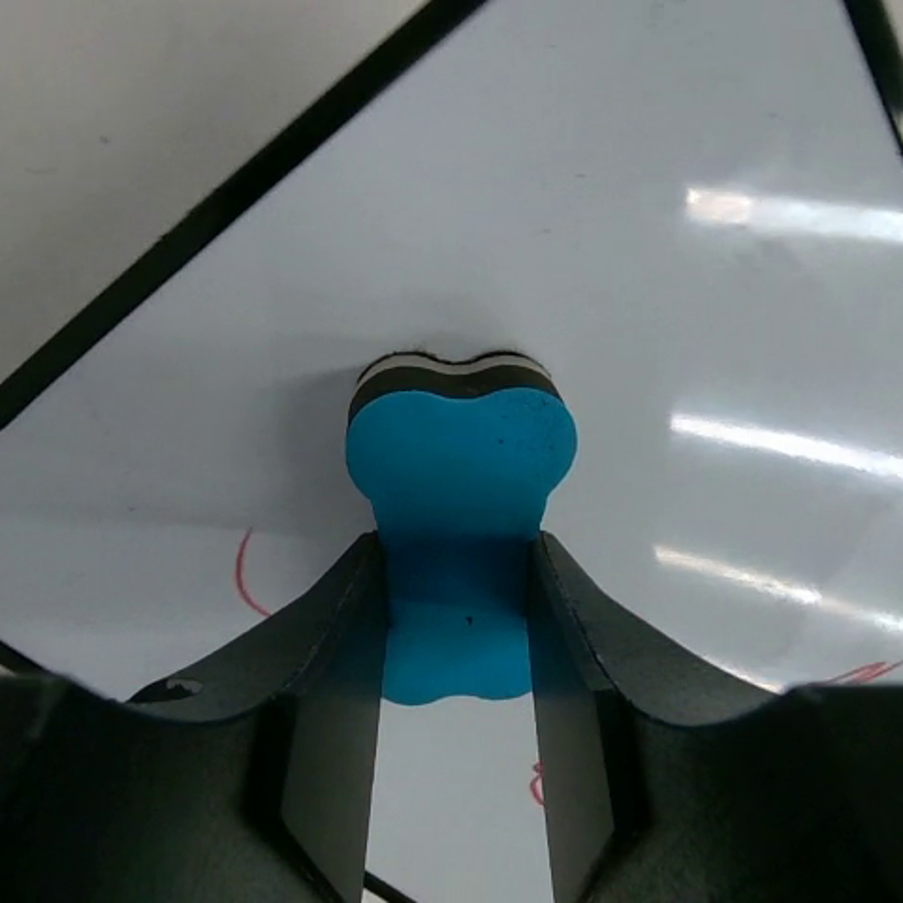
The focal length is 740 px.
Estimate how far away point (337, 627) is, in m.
0.096
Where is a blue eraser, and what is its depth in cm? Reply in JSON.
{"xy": [463, 446], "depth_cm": 12.4}
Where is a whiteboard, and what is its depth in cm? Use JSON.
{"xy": [646, 196], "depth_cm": 12.7}
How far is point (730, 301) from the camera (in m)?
0.138
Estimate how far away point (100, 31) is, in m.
0.184
